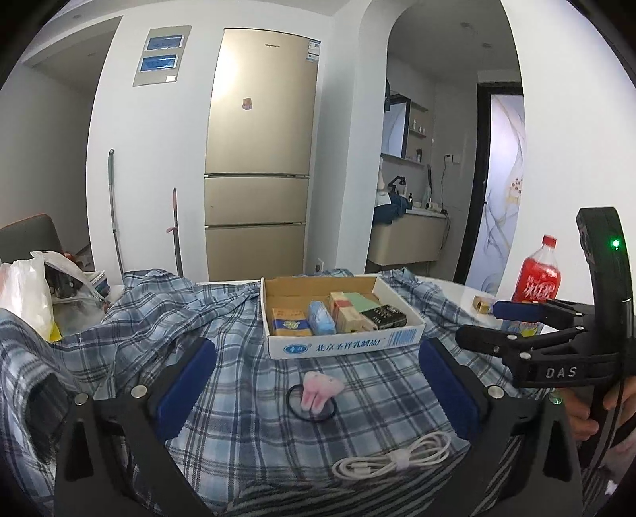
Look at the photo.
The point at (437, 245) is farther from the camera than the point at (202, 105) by 70 cm.
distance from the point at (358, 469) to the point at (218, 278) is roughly 118 cm
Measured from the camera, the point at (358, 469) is 16 cm away.
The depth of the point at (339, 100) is 132 cm.
